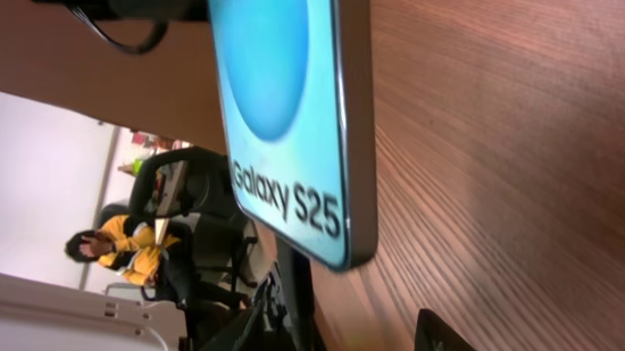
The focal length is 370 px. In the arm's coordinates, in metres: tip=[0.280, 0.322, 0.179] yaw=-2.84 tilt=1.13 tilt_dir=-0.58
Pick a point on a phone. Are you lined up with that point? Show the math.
Phone: at (290, 31)
Spot straight below the gripper: (615, 325)
Gap right in the picture ≈ 0.028 m (measured parallel to the ground, though from here the point appears left of the landing spot)
Gap up in the picture ≈ 0.057 m
Picture right, in the arm's axes = (cos(yaw), sin(yaw)) = (cos(-2.84), sin(-2.84)) = (-0.955, -0.297)
Picture up, in the arm's axes = (-sin(yaw), cos(yaw)) = (0.297, -0.955)
Move = gap right * picture right + gap up * picture up = 0.028 * (-0.955, -0.297) + 0.057 * (0.297, -0.955) = (-0.010, -0.063) m
New position = tip + move = (0.280, 0.322) + (-0.010, -0.063) = (0.270, 0.259) m
Distance to move = sqrt((-0.010)^2 + (-0.063)^2) = 0.064 m
Lined up (within 0.02 m)? 0.064 >= 0.02, so no
